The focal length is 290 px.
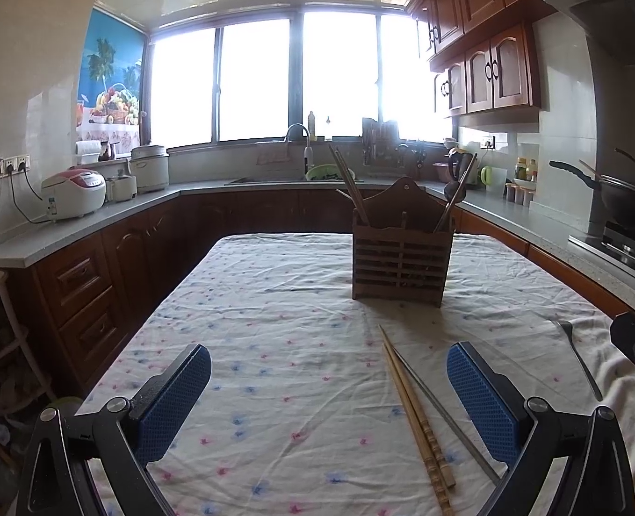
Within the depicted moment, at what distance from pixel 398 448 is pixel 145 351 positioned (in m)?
0.310

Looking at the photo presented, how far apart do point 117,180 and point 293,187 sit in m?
0.990

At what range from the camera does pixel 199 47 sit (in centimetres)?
184.9

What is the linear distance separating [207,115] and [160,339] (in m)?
2.285

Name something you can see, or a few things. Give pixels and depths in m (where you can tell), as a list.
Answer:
- table (264, 310): 0.413 m
- U-shaped counter (59, 232)
- metal fork (578, 356)
- sink (303, 175)
- slatted wooden utensil holder (400, 258): 0.407 m
- thin metal chopstick (447, 417): 0.219 m

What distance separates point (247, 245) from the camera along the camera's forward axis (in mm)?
697

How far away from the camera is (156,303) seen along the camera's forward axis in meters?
1.325

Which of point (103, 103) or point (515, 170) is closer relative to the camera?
point (515, 170)

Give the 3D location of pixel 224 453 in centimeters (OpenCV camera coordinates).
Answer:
(-7.8, 16.1, 19.0)

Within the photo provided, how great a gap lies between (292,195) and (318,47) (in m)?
1.417

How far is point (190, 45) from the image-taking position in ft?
6.007

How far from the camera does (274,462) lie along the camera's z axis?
185mm

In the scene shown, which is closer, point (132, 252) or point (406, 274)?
point (406, 274)

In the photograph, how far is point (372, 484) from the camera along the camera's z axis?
163 mm

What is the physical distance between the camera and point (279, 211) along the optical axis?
159.1 cm

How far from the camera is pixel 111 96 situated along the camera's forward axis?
1483 mm

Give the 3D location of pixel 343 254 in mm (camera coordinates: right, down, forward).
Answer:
(56, -8, 626)

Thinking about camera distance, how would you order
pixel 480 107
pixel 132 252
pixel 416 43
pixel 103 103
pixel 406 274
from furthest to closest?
1. pixel 416 43
2. pixel 103 103
3. pixel 480 107
4. pixel 132 252
5. pixel 406 274
